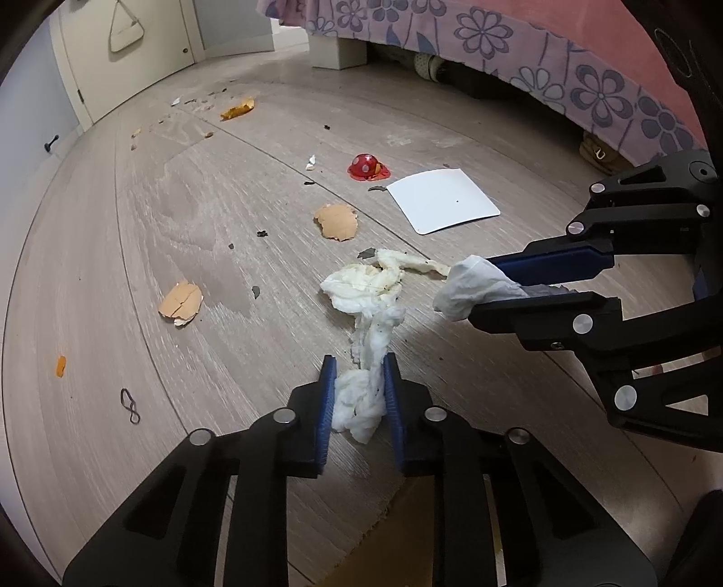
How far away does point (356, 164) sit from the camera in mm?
202

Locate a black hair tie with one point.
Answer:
[130,405]

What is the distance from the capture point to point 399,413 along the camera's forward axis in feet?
0.27

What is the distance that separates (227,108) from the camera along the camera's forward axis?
13.31 inches

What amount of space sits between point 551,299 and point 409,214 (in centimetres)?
12.2

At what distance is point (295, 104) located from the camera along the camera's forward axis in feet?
1.01

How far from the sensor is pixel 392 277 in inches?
5.64

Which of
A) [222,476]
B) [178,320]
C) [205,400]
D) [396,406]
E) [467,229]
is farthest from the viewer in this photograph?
[467,229]

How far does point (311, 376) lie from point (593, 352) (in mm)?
118

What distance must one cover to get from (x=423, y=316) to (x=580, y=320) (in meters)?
0.09

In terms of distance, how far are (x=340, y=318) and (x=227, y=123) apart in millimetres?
333

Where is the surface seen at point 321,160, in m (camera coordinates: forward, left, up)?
(0.222, 0.033, 0.117)

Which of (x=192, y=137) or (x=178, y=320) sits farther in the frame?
(x=192, y=137)

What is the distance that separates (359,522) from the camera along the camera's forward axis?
0.09 m

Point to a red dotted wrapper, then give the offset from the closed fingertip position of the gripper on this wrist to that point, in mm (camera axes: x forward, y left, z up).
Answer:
[368,166], offset (70, -7, 133)

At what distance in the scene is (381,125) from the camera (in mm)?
256

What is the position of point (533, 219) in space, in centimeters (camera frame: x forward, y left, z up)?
(18.0, -13.5, 5.8)

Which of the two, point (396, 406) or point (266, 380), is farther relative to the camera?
point (266, 380)

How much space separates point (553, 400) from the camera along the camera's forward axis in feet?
0.37

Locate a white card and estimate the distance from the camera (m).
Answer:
(443,198), 0.188 m
